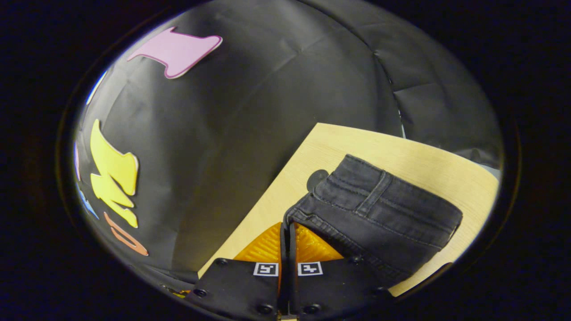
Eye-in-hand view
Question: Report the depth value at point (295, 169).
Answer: 38.3 cm

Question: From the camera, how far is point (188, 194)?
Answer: 30.7 cm

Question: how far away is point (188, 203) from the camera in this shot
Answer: 31.8 cm

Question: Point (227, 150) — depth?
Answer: 32.4 cm

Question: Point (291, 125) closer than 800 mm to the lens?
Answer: yes

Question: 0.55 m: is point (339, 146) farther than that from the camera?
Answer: no

